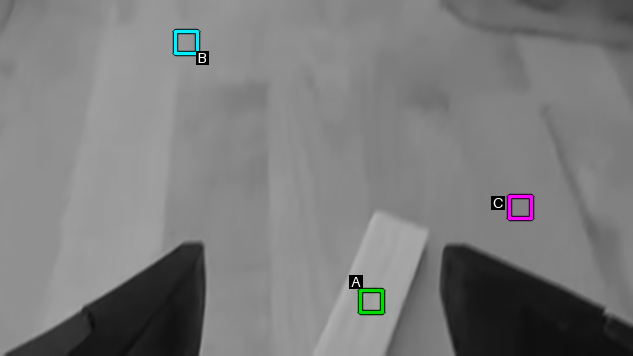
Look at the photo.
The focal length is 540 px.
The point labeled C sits 0.253 metres from the camera.
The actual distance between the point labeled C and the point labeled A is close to 0.091 metres.
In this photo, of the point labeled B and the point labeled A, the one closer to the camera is the point labeled A.
